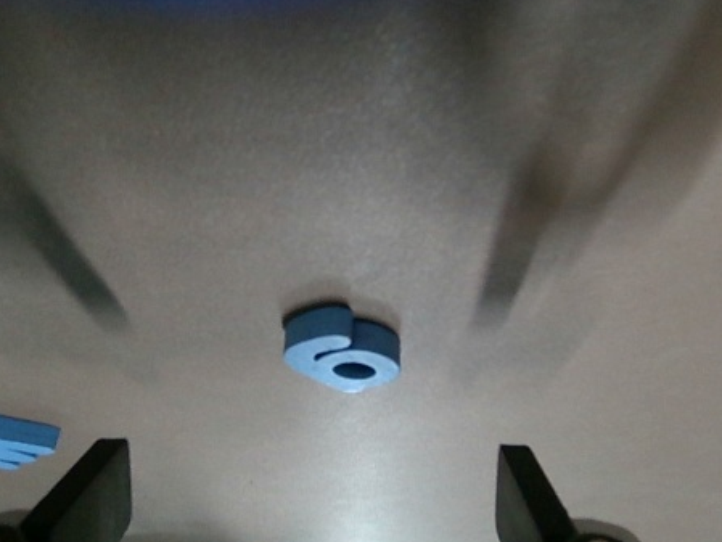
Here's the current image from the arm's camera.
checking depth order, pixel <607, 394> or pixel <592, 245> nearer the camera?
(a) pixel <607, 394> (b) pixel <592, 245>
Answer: b
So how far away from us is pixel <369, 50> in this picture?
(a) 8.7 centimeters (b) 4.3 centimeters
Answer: a
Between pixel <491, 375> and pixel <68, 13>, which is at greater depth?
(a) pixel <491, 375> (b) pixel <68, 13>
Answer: a
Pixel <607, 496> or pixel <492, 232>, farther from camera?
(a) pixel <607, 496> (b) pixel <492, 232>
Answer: a
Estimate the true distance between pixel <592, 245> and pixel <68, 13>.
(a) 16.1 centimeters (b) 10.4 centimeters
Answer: b
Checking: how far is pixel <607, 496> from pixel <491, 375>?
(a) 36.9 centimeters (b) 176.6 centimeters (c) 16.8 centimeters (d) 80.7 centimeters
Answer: c
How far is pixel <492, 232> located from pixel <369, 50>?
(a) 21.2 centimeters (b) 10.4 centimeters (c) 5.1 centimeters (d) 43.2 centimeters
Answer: c
